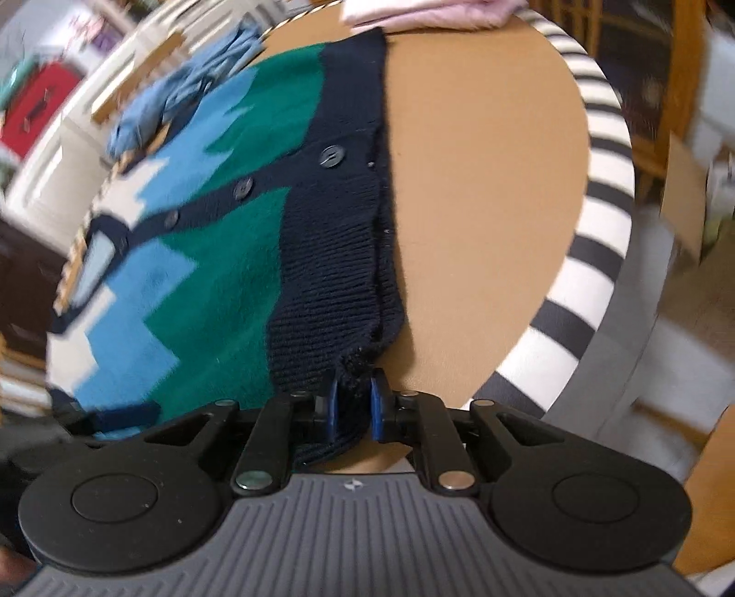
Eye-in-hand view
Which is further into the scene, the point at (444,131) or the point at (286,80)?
The point at (286,80).
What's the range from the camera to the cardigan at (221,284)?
22.8 cm.
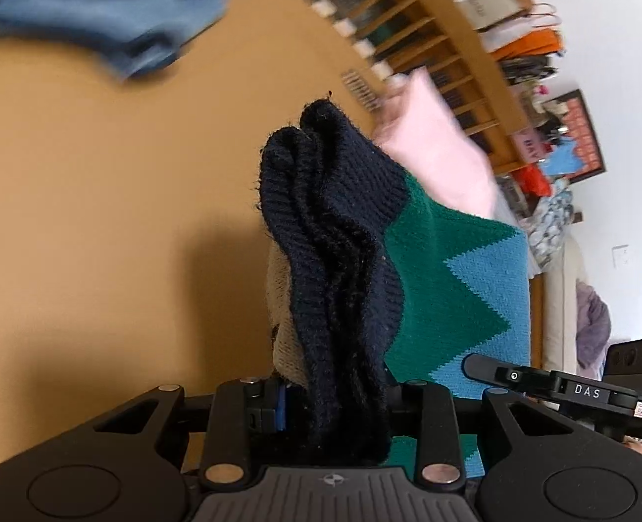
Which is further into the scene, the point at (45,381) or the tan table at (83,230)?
The tan table at (83,230).
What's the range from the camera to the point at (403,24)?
69.3 cm.
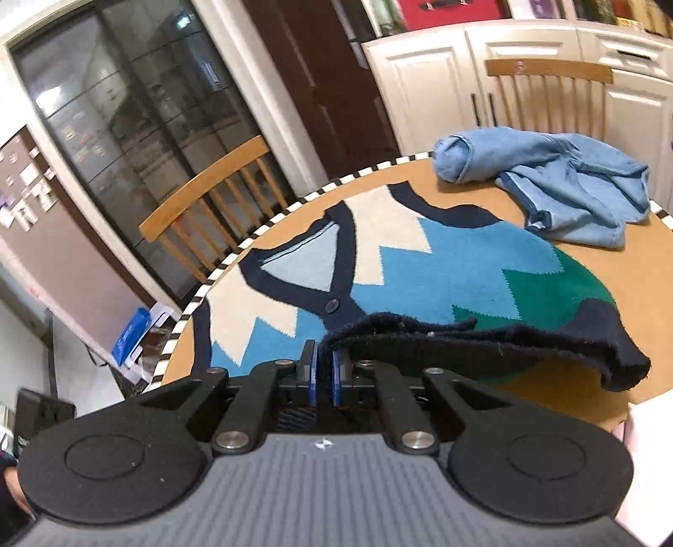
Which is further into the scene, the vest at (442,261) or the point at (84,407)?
The point at (84,407).
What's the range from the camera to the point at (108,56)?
132.0 cm.
